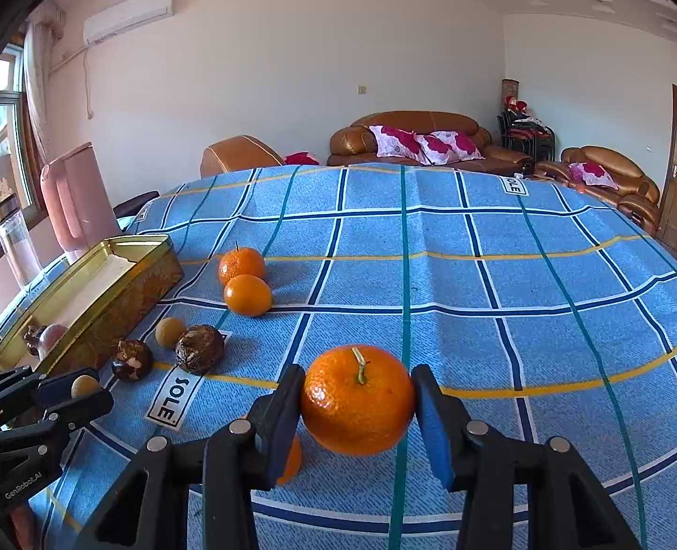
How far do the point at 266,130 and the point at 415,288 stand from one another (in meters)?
2.547

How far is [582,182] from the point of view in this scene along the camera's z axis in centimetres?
201.0

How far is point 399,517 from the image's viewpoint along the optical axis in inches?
3.83

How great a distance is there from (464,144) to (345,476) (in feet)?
9.938

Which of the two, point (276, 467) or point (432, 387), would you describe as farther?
point (432, 387)

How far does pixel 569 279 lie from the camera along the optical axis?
0.215 meters

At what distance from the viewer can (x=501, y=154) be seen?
2.679 meters

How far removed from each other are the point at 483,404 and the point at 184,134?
2642 millimetres

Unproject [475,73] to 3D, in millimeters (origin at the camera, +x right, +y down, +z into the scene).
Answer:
(1722, -2717, 2801)

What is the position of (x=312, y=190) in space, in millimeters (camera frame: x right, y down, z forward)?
(-35, -113, 375)

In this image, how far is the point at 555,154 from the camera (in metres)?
2.832

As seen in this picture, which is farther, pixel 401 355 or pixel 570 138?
pixel 570 138

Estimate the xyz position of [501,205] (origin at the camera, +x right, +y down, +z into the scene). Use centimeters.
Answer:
(20.0, -9.0, 31.0)

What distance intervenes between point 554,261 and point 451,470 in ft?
0.903

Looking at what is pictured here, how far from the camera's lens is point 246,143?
132.2 centimetres

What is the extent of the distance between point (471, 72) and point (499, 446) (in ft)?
13.720

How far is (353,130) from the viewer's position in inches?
94.37

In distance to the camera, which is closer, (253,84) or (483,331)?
(483,331)

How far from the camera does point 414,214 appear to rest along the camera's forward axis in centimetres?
32.7

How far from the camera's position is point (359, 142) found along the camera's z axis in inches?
91.71

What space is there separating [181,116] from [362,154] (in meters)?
1.612

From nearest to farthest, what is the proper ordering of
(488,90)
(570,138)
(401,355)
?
(401,355) → (570,138) → (488,90)

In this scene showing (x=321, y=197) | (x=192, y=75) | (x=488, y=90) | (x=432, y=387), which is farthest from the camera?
(x=488, y=90)
